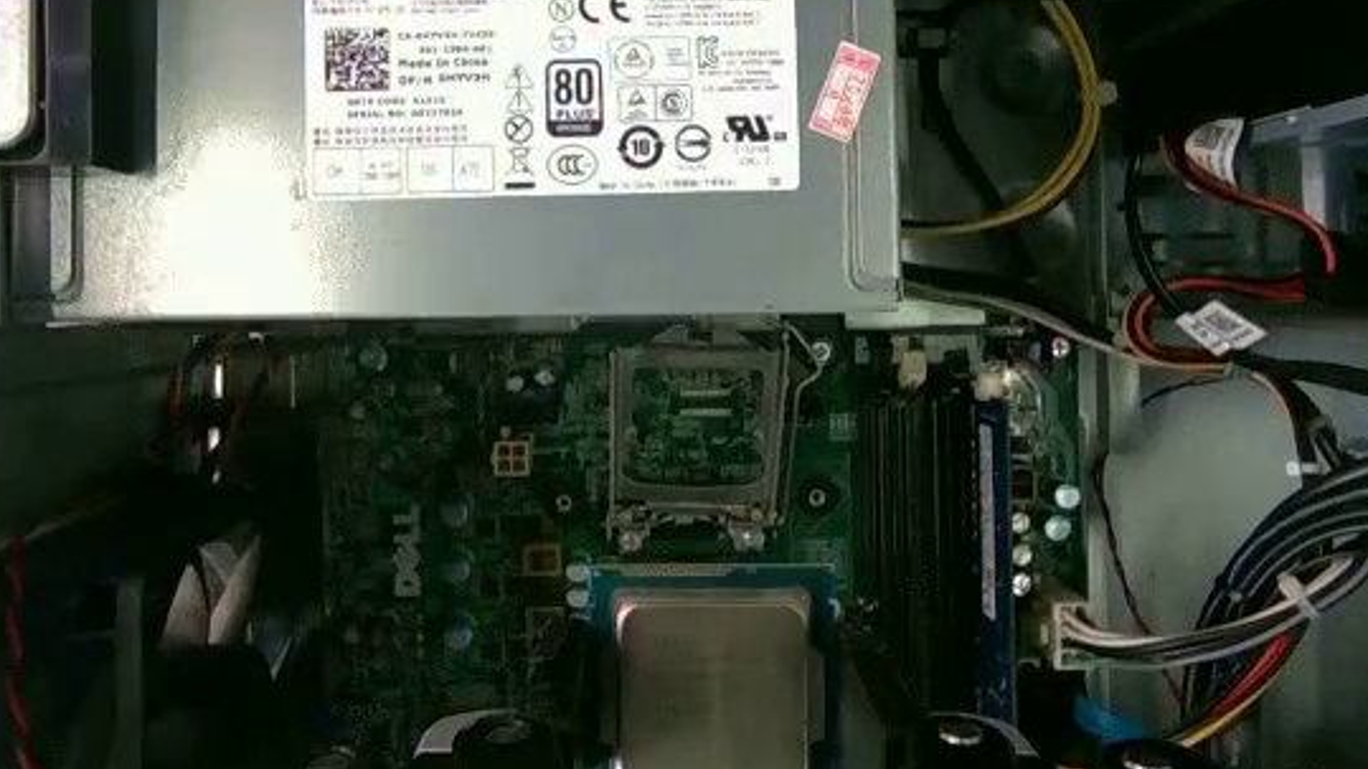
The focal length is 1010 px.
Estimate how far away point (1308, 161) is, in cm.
30.2
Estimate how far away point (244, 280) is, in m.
0.16
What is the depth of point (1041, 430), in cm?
30.2
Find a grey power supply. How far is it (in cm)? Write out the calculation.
Position in the image: (493, 62)
Opposite edges: (159, 65), (892, 60)
Apparent span = √((892 - 159)² + (65 - 60)²) = 733 px
Actual span ≈ 11.6 cm
Distance = focal length × actual span / apparent span = 1010 × 11.6 / 733 = 16.0 cm
